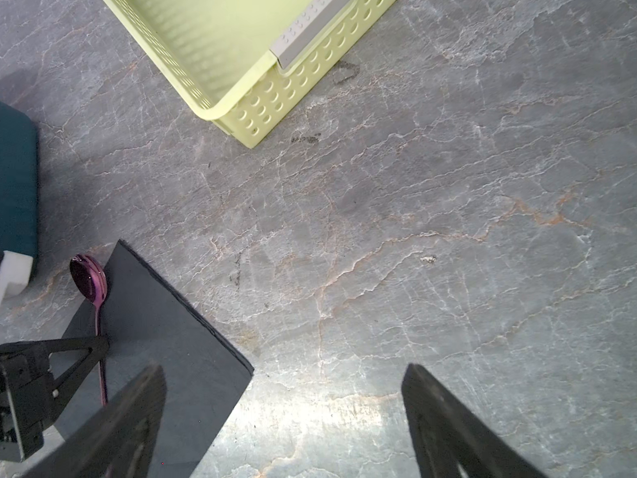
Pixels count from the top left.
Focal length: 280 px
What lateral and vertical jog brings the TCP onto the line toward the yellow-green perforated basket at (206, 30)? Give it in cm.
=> left by 8.1 and up by 12.7
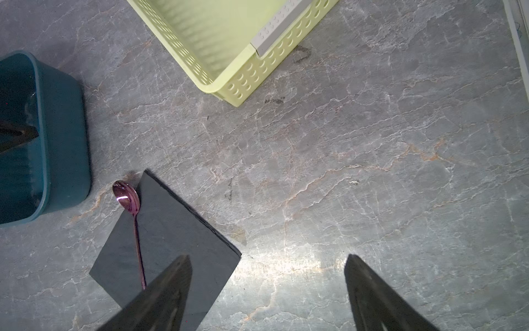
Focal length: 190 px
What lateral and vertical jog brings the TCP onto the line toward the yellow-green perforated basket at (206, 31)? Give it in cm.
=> left by 8.8 and up by 12.3
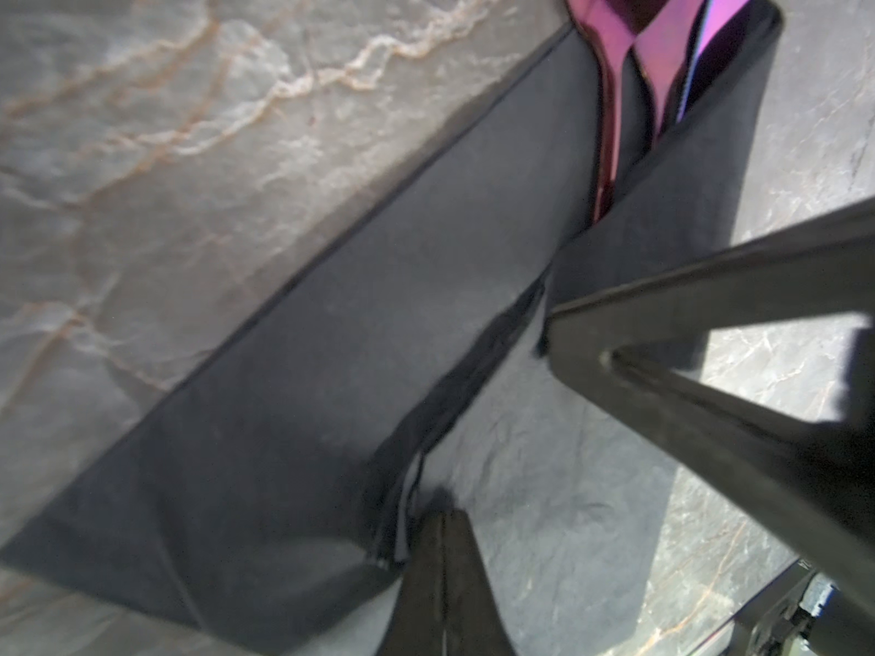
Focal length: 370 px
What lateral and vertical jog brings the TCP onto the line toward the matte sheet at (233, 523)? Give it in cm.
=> left by 3.9 and up by 2.3
